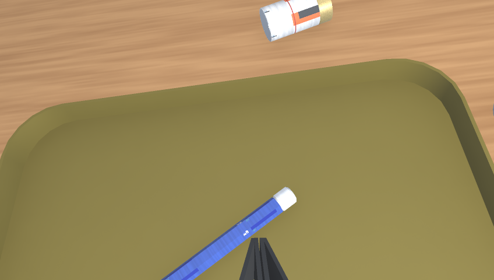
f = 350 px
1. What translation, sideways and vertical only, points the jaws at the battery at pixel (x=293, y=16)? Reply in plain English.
1.3 inches to the right and 4.4 inches up should do it.
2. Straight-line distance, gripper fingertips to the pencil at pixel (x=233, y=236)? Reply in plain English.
About 2.3 inches from the pencil at pixel (x=233, y=236).
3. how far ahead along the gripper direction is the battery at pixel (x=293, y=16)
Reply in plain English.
Roughly 5.6 inches.
